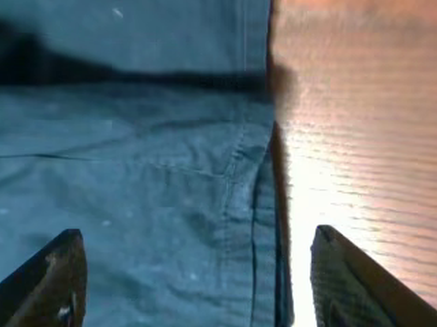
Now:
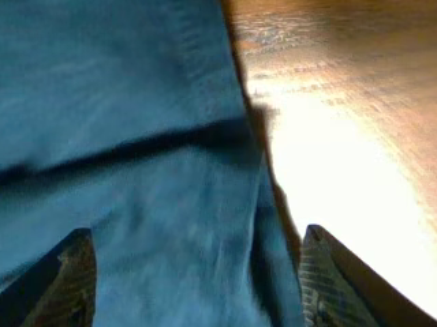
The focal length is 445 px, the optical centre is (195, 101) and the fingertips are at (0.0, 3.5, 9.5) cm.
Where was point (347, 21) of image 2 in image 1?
[350, 17]
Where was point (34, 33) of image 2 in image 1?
out of view
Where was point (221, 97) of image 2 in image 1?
[255, 51]
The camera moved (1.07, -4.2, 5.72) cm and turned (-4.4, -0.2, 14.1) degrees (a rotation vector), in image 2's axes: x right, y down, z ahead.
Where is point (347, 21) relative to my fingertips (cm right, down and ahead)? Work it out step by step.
Match in image 1: (350, 17)
Lens distortion: small
With the camera's turn undone = (350, 17) rotated by (4.4, 0.2, -14.1) degrees = (325, -55)
Parallax in y = -55 − 21 = -76 px
Pixels from centre = -55 − 101 = -156 px
Depth = (focal length × move down − pixels from centre × move ahead) ÷ parallax = (445 × (-4.2) − (-156) × 5.72) ÷ (-76) = (-1869 − (-892.32)) ÷ (-76) = -976.68 ÷ (-76) = 12.9 cm
Right of the camera = (x − centre x) × depth ÷ focal length = (347 − 195) × 12.9 ÷ 445 = 4.4 cm
Down from the camera = (y − centre y) × depth ÷ focal length = (21 − 101) × 12.9 ÷ 445 = -2.3 cm
Offset = (right, down, depth) − fingertips = (4.4, -2.3, 12.9) − (0.0, 3.5, 9.5) = (4.4, -5.8, 3.4) cm
Between the fingers? no
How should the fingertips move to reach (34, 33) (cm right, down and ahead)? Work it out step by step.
Match in image 1: out of view, so can't triangulate
Depth by eye ≈ 14.1 cm
Right of the camera = (x − centre x) × depth ÷ focal length = (34 − 195) × 14.1 ÷ 445 = -5.1 cm
Down from the camera = (y − centre y) × depth ÷ focal length = (33 − 101) × 14.1 ÷ 445 = -2.2 cm
Offset = (right, down, depth) − fingertips = (-5.1, -2.2, 14.1) − (0.0, 3.5, 9.5) = (-5.1, -5.7, 4.6) cm
Between the fingers? no
